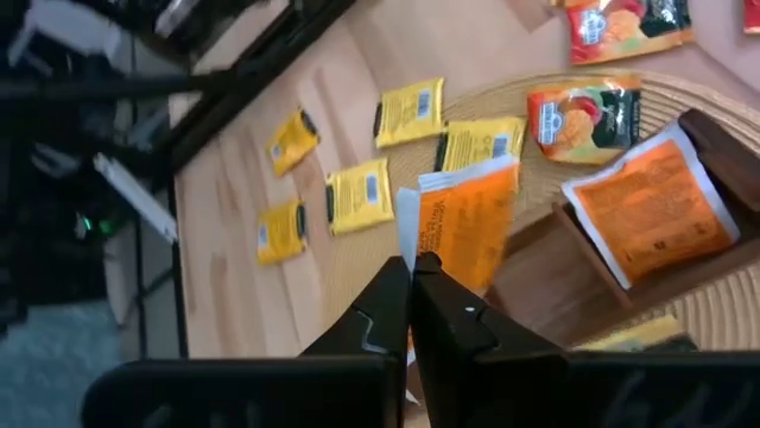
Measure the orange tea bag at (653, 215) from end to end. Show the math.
Physical span ≈ 6.9 cm
Edge pixels: (621, 157), (678, 260)
Span in the image = √((678 - 621)² + (260 - 157)²) = 118 px
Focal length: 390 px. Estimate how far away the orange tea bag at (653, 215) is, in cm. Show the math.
Depth = focal length · physical span / span in the image = 390 · 6.9 / 118 = 22.8 cm
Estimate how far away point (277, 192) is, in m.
0.465
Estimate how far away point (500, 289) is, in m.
0.282
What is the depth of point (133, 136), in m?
0.581
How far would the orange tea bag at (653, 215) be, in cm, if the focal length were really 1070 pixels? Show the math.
Depth = focal length · physical span / span in the image = 1070 · 6.9 / 118 = 62.6 cm
